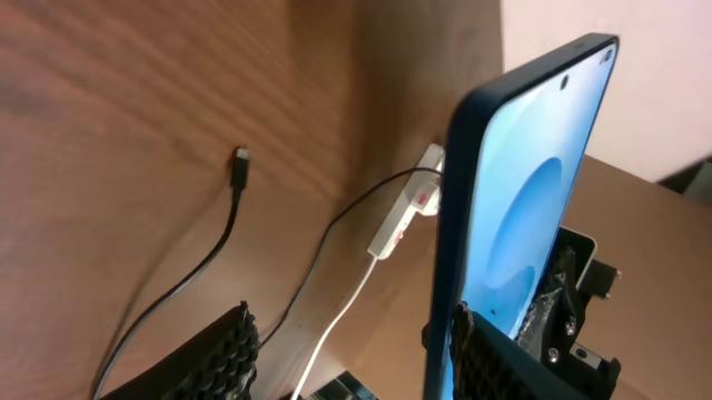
Checking the point at (590, 152) against the point at (353, 202), the farther from the camera turns out to be the point at (590, 152).
Depth comparison of the point at (278, 195) and the point at (638, 138): the farther is the point at (638, 138).
The segment joining the point at (638, 138) and the point at (278, 195) has a length of 0.690 metres.
The Euclidean distance from the point at (630, 313) to the point at (353, 202) measures 0.719 metres.
From the lens, the point at (396, 203) is about 0.582 metres away.
The point at (78, 221) is at a depth of 0.192 metres.
The camera's distance to the point at (630, 313) comes out to 0.777 metres.
The vector from the point at (396, 203) to the point at (590, 152) has a length of 0.569 metres.
